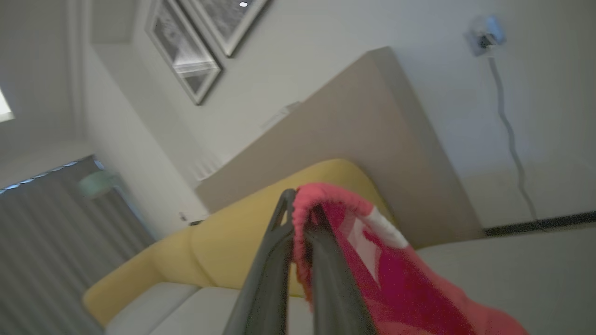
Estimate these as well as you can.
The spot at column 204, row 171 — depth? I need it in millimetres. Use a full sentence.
The depth of the spot at column 204, row 171 is 1826 mm.
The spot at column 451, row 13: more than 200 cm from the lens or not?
nope
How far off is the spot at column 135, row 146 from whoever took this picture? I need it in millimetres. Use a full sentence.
Measured from the camera, the spot at column 135, row 146 is 2042 mm away.
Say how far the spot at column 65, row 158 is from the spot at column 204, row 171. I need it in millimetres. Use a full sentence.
Measured in 3D, the distance from the spot at column 65, row 158 to the spot at column 204, row 171 is 2357 mm.
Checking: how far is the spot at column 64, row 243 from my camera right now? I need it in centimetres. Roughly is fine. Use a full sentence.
The distance from the camera to the spot at column 64, row 243 is 253 cm.
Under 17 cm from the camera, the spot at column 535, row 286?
nope
